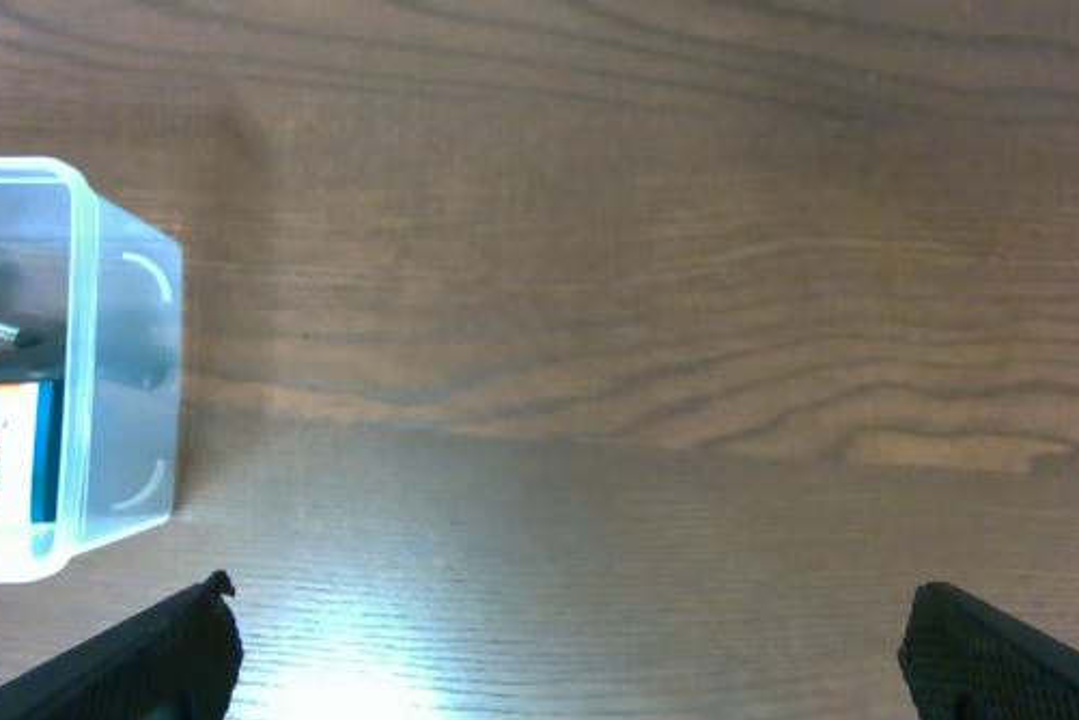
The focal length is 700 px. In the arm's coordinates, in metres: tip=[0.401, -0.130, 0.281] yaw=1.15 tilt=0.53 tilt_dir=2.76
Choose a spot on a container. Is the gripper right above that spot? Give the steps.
Container: pixel (46, 255)
Going straight down, the gripper lands at: (578, 500)
Offset right in the image ≈ -0.308 m
Offset up in the image ≈ 0.136 m
Image right, in the arm's axes = (cos(yaw), sin(yaw)) = (cos(1.15), sin(1.15)) = (0.408, 0.913)
Image up, in the arm's axes = (-sin(yaw), cos(yaw)) = (-0.913, 0.408)
Move = offset right × image right + offset up × image up = -0.308 × (0.408, 0.913) + 0.136 × (-0.913, 0.408) = (-0.250, -0.226) m
Target = tip + move = (0.401, -0.130) + (-0.250, -0.226) = (0.151, -0.356) m
Distance to move = √((-0.250)² + (-0.226)²) = 0.337 m
Lined up (within 0.02 m)? 0.337 ≥ 0.02, so no
